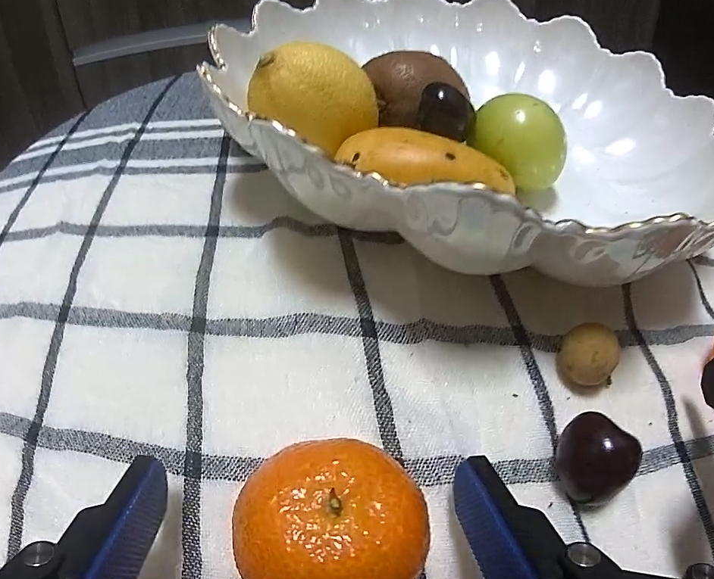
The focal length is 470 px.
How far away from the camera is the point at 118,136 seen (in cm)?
26.8

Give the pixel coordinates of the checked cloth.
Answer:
[134,295]

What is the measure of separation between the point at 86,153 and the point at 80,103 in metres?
0.599

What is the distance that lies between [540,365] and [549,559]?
0.325ft

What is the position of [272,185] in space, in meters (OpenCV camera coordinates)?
(-0.041, -0.053, 0.228)

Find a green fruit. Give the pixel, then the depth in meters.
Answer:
[518, 139], 0.190 meters

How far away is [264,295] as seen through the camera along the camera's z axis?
0.580 ft

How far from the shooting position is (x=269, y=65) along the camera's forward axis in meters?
0.168

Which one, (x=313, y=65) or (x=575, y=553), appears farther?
(x=313, y=65)

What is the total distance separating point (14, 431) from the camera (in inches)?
4.96

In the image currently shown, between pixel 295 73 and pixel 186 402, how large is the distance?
128 millimetres

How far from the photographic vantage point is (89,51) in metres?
0.628

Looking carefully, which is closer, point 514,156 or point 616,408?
point 616,408

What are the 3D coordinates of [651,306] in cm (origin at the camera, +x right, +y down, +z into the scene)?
(13.8, 0.4, 18.6)

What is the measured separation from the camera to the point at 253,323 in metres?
0.167

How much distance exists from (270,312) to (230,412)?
4.3 cm

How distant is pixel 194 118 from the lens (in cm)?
28.2

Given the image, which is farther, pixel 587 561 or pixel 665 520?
pixel 665 520

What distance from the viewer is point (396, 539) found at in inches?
3.48

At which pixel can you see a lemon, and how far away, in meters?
(311,94), 0.170 meters

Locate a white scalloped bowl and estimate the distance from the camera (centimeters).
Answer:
[656, 127], 23.8 centimeters

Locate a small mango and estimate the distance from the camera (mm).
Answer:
(421,158), 162 mm

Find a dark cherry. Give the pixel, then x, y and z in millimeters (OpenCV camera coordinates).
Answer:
(596, 457), at (71, 46, 116)
